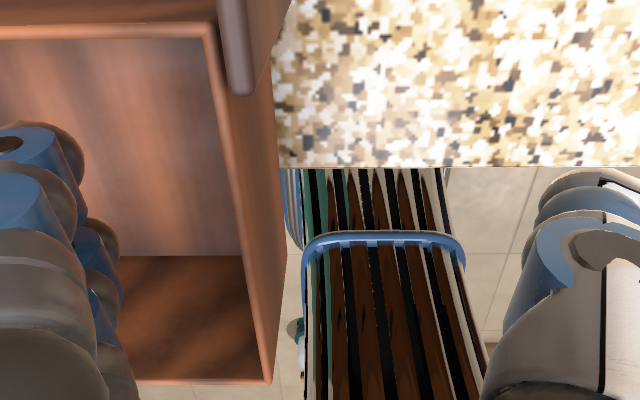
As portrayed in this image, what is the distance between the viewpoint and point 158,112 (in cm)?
15.4

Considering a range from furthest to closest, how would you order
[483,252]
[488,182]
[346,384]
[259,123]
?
[483,252], [488,182], [346,384], [259,123]

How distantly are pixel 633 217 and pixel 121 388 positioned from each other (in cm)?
11.3

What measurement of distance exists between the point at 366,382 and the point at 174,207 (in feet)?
1.400

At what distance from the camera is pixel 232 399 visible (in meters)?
2.096

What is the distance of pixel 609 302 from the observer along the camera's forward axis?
64mm

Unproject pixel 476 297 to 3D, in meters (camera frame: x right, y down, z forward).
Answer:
(0.623, 0.388, 1.607)

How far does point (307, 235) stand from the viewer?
0.783 meters

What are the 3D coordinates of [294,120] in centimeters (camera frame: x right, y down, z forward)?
(-1.1, -3.4, 17.1)

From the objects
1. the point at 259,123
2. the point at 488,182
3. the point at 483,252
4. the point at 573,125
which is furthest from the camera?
the point at 483,252

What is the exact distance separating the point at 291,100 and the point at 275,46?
0.072ft

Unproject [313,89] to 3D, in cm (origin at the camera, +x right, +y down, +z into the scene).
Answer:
(-0.3, -4.5, 16.3)

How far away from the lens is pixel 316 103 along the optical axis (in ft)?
0.547

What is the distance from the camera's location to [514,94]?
163 millimetres

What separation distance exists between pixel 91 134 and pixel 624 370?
0.577 ft

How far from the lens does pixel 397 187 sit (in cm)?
81.5

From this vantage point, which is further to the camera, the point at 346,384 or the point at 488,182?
the point at 488,182

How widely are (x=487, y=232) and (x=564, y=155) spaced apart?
1327 mm

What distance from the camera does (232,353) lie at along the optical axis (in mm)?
154

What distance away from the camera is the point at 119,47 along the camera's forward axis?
0.460 ft

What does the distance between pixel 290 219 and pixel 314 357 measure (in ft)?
2.018

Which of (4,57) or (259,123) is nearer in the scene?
(259,123)

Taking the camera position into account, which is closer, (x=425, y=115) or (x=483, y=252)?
(x=425, y=115)
